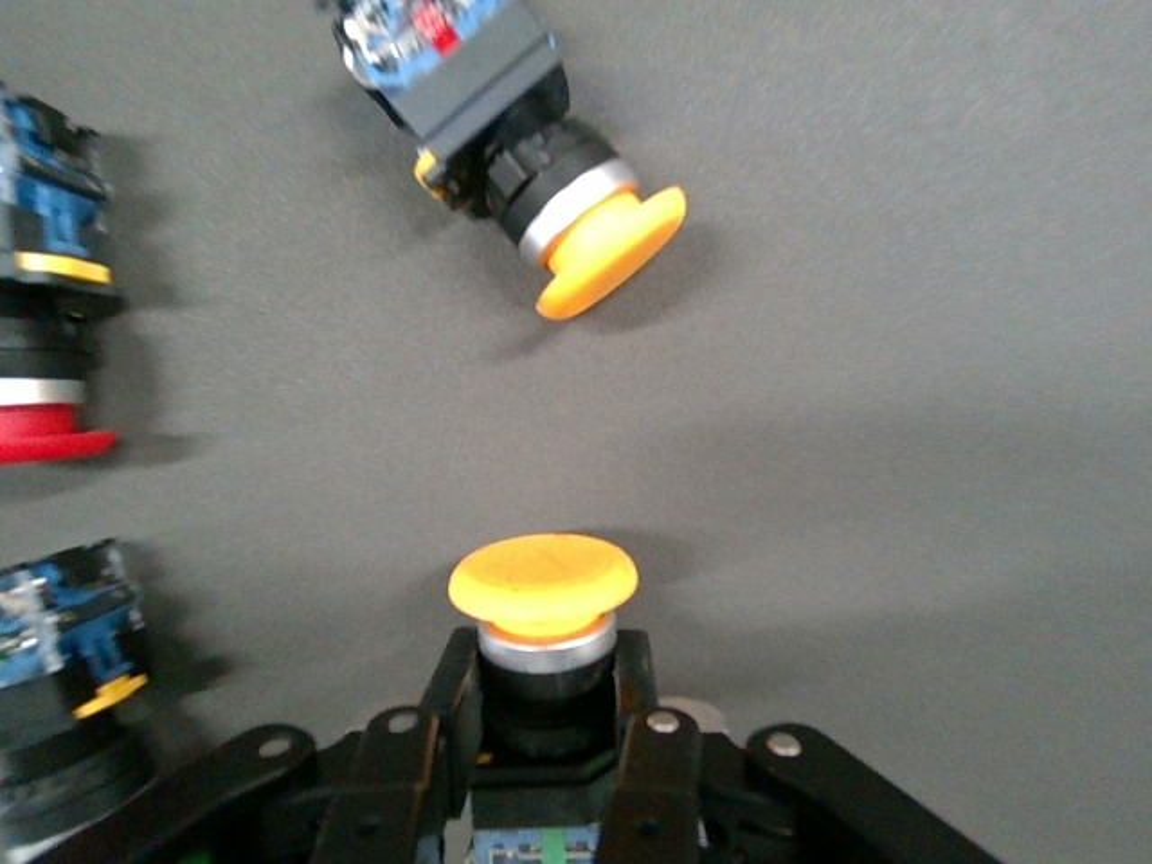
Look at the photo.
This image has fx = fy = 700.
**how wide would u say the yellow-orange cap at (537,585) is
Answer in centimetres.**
Edge to edge, the yellow-orange cap at (537,585) spans 3.8 cm.

